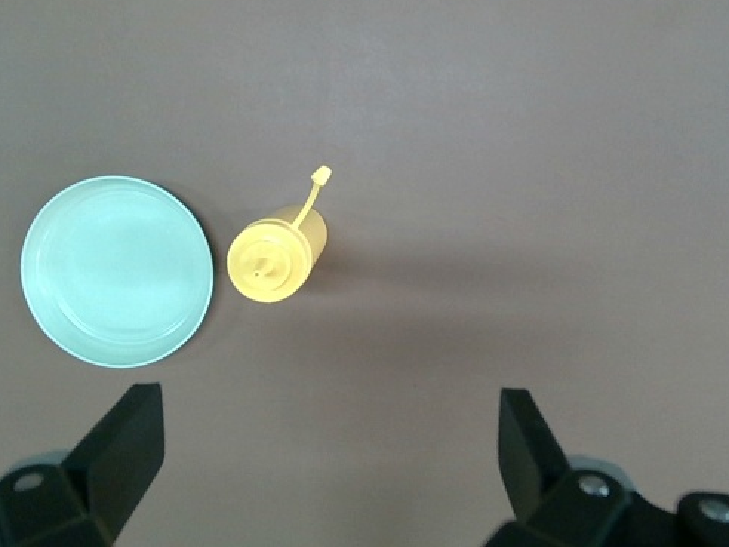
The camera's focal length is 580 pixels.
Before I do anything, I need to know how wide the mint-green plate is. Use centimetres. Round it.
19 cm
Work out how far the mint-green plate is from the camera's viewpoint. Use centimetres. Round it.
60 cm
